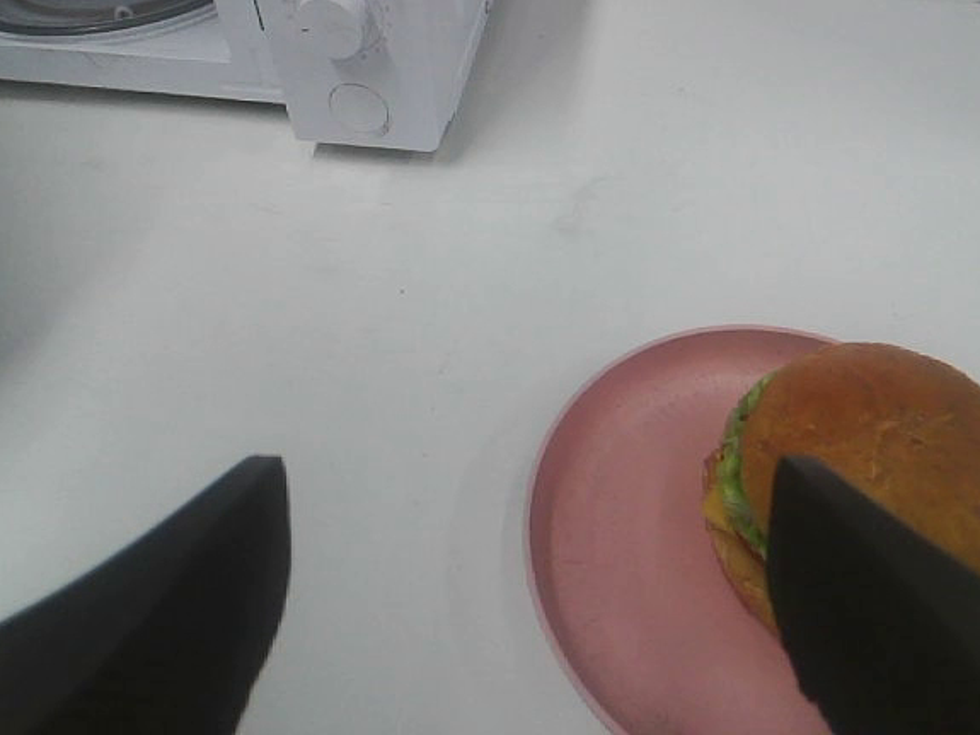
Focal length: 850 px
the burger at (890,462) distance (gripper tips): 0.205 m
